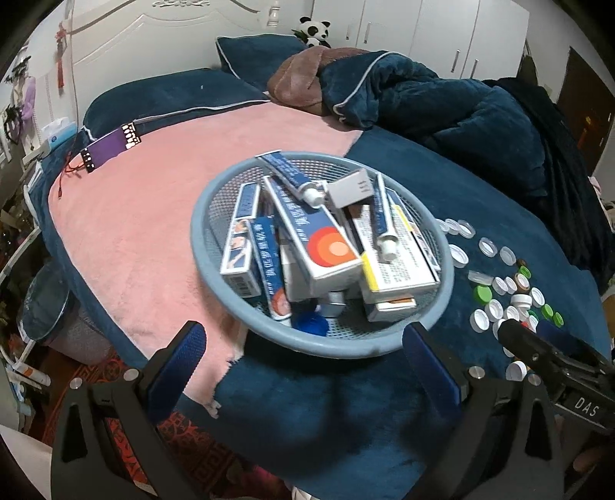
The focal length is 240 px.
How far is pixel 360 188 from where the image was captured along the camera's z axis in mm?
190

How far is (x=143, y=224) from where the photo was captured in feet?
0.91

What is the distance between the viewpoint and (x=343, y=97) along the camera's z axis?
550 mm

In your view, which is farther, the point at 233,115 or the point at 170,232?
the point at 233,115

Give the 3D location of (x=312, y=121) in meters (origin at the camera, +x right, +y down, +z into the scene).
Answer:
(0.018, -0.407, 0.631)

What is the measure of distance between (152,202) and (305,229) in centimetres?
28.4

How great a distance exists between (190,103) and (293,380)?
756mm

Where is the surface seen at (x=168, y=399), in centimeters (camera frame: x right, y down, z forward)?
(-5.2, 5.3, 6.5)

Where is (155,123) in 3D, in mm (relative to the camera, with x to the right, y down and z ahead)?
(-394, -346, 452)

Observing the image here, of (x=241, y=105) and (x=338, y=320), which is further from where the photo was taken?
(x=241, y=105)

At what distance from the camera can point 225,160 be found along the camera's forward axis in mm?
408

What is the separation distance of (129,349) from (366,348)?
23.2cm

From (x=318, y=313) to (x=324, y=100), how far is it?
2.288 ft

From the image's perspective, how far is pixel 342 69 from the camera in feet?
2.00

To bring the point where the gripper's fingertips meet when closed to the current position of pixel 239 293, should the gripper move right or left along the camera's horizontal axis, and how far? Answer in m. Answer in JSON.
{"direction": "left", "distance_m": 0.057}

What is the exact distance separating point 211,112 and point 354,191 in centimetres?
64.5

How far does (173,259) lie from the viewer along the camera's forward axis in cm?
25.1

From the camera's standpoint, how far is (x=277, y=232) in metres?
0.20

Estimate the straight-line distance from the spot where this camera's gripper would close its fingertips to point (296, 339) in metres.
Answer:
0.02

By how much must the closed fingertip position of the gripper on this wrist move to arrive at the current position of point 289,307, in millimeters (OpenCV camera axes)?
(-15, 9, 70)

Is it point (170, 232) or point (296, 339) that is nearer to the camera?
point (296, 339)

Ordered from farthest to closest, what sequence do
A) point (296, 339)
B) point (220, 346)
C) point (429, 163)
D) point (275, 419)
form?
1. point (429, 163)
2. point (220, 346)
3. point (275, 419)
4. point (296, 339)

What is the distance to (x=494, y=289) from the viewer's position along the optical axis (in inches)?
10.99

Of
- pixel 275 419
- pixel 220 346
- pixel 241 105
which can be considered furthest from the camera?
pixel 241 105

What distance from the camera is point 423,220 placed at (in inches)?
10.14

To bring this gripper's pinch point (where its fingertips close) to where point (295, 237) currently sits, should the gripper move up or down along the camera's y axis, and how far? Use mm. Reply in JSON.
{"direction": "up", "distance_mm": 49}

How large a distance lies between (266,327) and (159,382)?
7.9 cm
